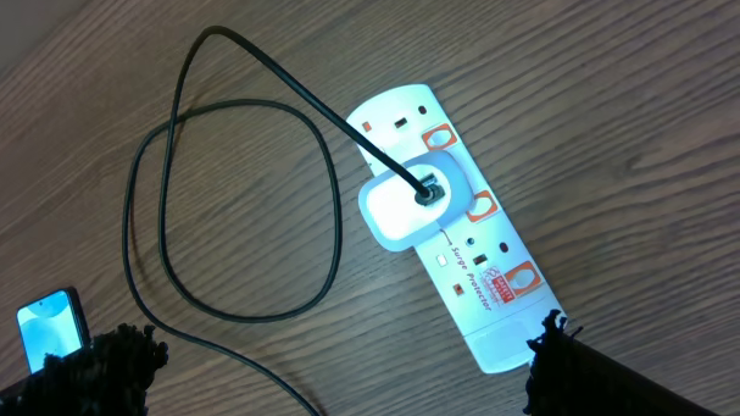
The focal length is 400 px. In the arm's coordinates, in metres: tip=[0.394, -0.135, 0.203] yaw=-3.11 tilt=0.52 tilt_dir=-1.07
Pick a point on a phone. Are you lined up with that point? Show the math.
Phone: pixel (50, 320)
Going straight down, the gripper lands at: (418, 258)
Gap right in the image: about -0.356 m
Gap up in the image: about -0.071 m
Image right, in the arm's axes = (cos(yaw), sin(yaw)) = (cos(-3.11), sin(-3.11)) = (-1.000, -0.032)
Image up, in the arm's axes = (-sin(yaw), cos(yaw)) = (0.032, -1.000)
Move = gap right * image right + gap up * image up = -0.356 * (-1.000, -0.032) + (-0.071) * (0.032, -1.000) = (0.354, 0.082) m
New position = tip + move = (0.394, -0.135) + (0.354, 0.082) = (0.748, -0.053) m
Length of the move = sqrt(0.354^2 + 0.082^2) = 0.363 m
Lined up (within 0.02 m)? 0.363 >= 0.02, so no
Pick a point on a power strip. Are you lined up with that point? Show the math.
Power strip: pixel (498, 295)
Going straight down, the gripper lands at: (418, 258)
Gap right in the image: about 0.054 m
Gap up in the image: about -0.020 m
Image right, in the arm's axes = (cos(yaw), sin(yaw)) = (cos(-3.11), sin(-3.11)) = (-1.000, -0.032)
Image up, in the arm's axes = (-sin(yaw), cos(yaw)) = (0.032, -1.000)
Move = gap right * image right + gap up * image up = 0.054 * (-1.000, -0.032) + (-0.020) * (0.032, -1.000) = (-0.055, 0.018) m
New position = tip + move = (0.394, -0.135) + (-0.055, 0.018) = (0.339, -0.117) m
Length of the move = sqrt((-0.055)^2 + 0.018^2) = 0.058 m
Lined up (within 0.02 m)? 0.058 >= 0.02, so no
